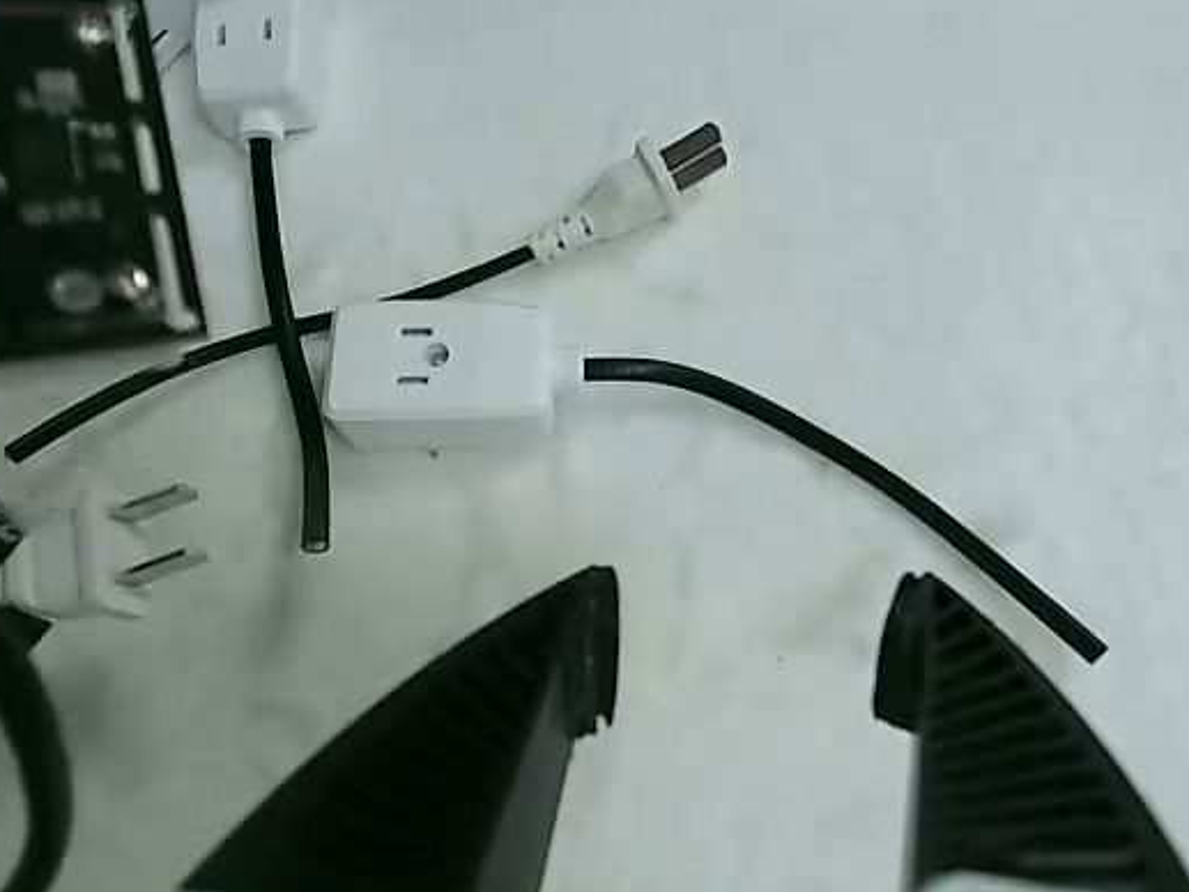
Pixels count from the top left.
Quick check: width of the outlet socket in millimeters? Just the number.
32
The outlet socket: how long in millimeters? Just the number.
48
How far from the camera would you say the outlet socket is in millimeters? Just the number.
221
